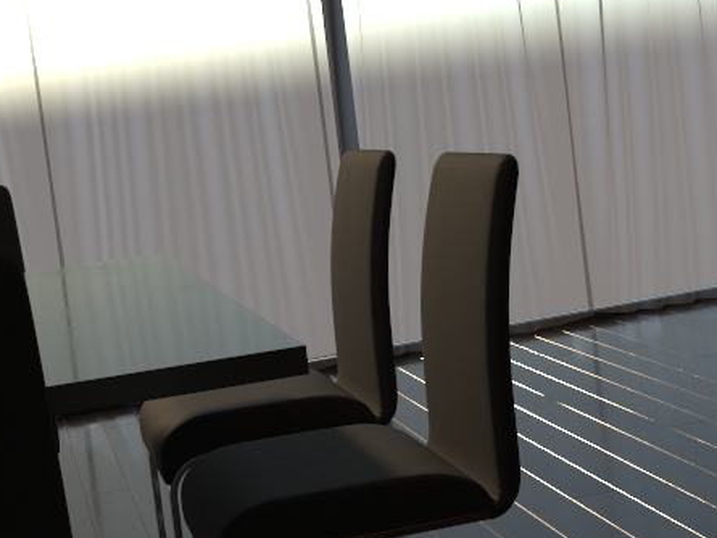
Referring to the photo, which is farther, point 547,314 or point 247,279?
point 547,314

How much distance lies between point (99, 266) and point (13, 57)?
2143 millimetres

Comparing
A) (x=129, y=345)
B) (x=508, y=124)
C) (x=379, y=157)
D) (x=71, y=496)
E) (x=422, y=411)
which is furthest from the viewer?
(x=508, y=124)

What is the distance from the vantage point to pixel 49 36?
206 inches

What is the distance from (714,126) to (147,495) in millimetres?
3316

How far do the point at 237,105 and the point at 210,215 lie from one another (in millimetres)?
441

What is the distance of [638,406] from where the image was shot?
14.9ft

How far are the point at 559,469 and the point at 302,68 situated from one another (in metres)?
2.26

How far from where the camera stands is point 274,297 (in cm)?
558

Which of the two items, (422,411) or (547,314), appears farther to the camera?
(547,314)

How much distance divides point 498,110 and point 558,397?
1532 mm

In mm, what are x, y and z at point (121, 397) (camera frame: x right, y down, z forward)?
(-311, 167, 1864)

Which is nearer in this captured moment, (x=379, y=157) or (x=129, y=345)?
(x=129, y=345)

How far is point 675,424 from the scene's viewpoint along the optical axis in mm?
4270

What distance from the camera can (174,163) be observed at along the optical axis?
5431 millimetres

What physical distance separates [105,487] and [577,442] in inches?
56.0

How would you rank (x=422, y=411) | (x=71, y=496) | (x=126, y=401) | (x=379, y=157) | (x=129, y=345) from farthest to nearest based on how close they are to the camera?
(x=422, y=411), (x=71, y=496), (x=379, y=157), (x=129, y=345), (x=126, y=401)

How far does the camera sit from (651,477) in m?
3.76

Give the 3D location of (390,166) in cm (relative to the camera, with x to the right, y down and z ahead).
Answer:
(7, -21, 292)

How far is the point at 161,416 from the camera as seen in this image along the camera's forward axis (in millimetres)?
2989

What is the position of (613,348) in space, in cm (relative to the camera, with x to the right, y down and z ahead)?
(98, 31, 550)

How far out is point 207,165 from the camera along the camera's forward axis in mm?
5485

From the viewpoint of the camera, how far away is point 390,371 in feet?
9.66
